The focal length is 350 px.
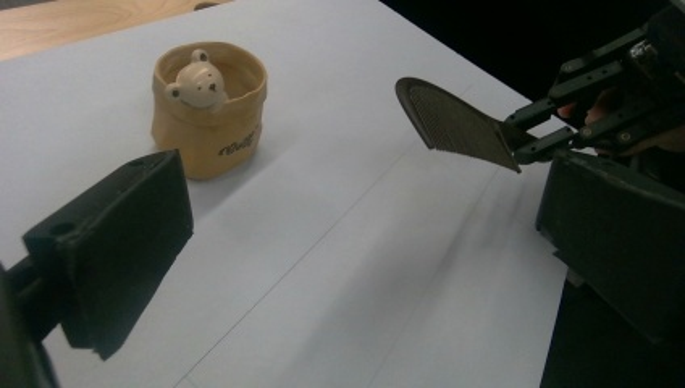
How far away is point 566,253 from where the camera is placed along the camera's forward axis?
0.256 ft

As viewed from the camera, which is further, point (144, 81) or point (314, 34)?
point (314, 34)

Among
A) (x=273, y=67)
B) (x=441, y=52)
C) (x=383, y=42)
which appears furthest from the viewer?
(x=441, y=52)

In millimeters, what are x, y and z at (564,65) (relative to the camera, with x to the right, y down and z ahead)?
(172, -100, 269)

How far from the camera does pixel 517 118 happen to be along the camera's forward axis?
0.871 feet

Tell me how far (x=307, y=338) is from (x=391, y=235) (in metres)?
0.12

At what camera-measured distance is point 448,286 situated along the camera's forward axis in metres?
0.30

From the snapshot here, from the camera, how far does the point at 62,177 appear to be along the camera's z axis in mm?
251

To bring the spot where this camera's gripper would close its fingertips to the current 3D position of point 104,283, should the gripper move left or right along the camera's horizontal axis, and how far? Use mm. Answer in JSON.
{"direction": "left", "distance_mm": 45}

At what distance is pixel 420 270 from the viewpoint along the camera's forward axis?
0.972 ft

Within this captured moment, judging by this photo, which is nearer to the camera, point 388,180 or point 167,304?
point 167,304

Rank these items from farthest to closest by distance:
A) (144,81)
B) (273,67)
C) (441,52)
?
(441,52) > (273,67) > (144,81)

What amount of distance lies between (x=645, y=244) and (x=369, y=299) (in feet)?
0.72

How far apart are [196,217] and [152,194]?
0.21 metres

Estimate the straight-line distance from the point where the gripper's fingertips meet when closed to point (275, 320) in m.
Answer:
0.17

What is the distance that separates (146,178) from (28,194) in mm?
244

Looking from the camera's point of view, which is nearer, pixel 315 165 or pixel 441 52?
pixel 315 165

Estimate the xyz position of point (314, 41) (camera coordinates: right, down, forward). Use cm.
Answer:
(-3.7, -19.7, 45.0)

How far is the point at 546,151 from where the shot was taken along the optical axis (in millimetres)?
255

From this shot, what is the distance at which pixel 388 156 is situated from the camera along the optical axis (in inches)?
14.49

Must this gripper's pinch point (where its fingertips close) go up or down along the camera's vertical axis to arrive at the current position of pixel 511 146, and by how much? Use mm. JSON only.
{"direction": "up", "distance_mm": 30}

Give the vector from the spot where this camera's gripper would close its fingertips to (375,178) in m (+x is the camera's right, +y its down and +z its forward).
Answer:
(0.027, -0.011, 0.235)

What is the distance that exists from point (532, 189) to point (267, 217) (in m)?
0.31

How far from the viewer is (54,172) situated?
252 millimetres

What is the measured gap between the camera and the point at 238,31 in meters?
0.41

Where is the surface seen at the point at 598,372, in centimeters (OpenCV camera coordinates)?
(20.4, 14.2, 27.7)

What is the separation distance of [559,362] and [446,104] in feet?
0.79
